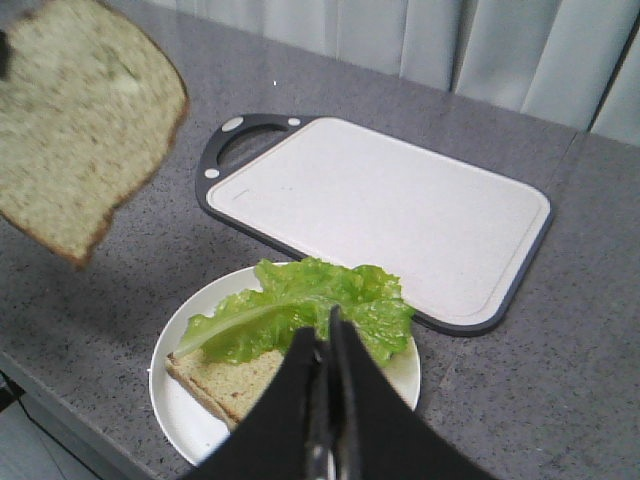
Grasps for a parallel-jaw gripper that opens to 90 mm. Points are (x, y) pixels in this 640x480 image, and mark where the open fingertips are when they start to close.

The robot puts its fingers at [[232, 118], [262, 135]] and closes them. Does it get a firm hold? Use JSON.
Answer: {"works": true}

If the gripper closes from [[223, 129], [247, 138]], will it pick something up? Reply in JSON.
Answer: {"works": true}

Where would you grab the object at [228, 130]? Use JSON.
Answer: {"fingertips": [[215, 127], [253, 141]]}

